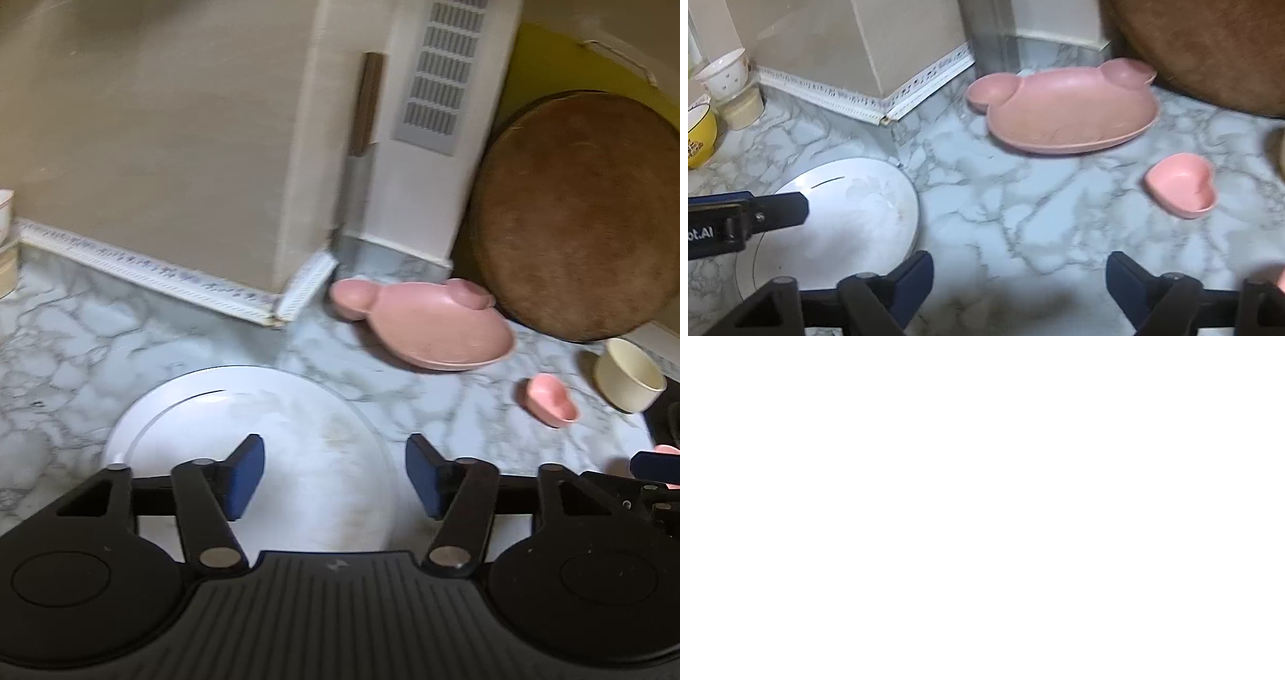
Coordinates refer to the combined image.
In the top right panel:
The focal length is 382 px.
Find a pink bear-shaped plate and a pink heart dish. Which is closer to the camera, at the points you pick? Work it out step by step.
Pink bear-shaped plate: at (1070, 115), depth ≈ 44.9 cm
Pink heart dish: at (1182, 184), depth ≈ 34.8 cm
Comparison: 34.8 < 44.9
Closer to the camera: pink heart dish
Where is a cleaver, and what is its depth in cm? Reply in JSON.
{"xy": [986, 0], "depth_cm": 45.0}
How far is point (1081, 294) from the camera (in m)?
0.281
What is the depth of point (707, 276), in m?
0.313
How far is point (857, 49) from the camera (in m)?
0.356
